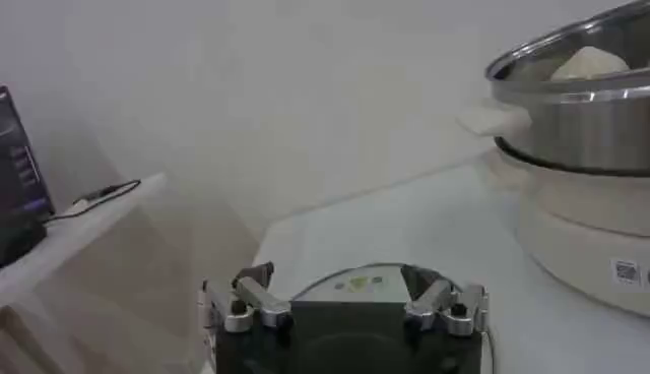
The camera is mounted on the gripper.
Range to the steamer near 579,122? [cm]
I'd say 24.1 cm.
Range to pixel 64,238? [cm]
I'd say 45.8 cm.
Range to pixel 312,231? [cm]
I'd say 67.4 cm.
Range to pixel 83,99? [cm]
I'd say 70.6 cm.
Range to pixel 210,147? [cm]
I'd say 72.3 cm.
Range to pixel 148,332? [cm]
I'd say 99.8 cm.
